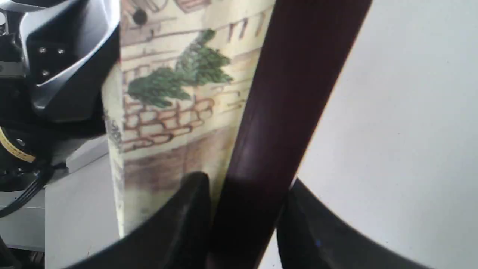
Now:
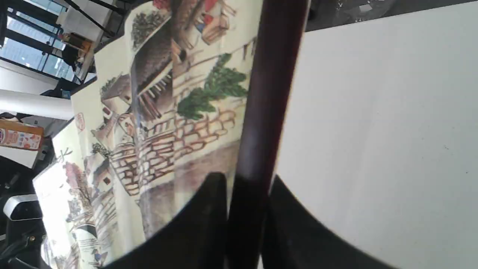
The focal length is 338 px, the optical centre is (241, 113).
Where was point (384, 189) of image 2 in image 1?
out of view
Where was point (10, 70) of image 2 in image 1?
out of view
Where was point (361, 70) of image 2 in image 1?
out of view
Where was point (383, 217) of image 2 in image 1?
out of view
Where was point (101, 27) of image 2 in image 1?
out of view
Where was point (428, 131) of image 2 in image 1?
out of view
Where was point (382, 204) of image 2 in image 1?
out of view
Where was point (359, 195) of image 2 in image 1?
out of view
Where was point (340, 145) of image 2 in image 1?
out of view
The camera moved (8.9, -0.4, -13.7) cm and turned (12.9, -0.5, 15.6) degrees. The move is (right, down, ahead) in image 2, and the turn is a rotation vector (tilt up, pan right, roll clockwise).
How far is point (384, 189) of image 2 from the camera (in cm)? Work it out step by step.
Same point in image 1: out of view, so can't triangulate
Estimated depth ≈ 26.3 cm
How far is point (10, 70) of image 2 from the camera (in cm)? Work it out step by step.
Same point in image 1: out of view, so can't triangulate
Estimated depth ≈ 403.8 cm
